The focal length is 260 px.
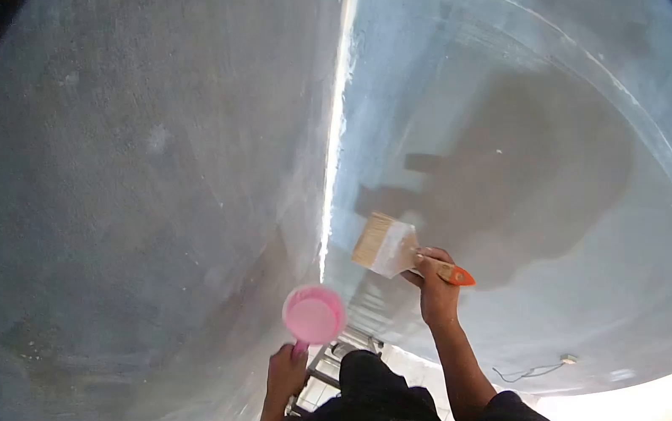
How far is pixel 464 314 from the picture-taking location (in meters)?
0.95

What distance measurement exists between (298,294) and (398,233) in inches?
11.03

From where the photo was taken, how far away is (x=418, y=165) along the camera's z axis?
0.58m

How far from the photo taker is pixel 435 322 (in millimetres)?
372

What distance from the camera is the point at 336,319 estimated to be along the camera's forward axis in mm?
589

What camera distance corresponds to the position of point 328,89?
1.637ft

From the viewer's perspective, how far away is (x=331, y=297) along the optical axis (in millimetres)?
591

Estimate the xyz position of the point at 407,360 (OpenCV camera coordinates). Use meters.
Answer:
(0.631, 1.325, 1.992)

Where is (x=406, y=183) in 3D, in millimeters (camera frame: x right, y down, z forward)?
(176, -69, 635)

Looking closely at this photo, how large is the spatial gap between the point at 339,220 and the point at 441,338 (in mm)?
619

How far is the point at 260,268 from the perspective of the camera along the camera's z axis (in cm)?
59.3

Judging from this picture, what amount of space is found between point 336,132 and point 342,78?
15.5 cm

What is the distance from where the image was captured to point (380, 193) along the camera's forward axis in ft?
2.33

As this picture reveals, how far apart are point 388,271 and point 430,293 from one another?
8.4 centimetres

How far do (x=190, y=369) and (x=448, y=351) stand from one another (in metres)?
0.49

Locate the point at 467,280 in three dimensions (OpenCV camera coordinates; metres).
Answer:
(0.205, 0.106, 0.358)

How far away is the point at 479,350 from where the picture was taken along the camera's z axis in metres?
1.15
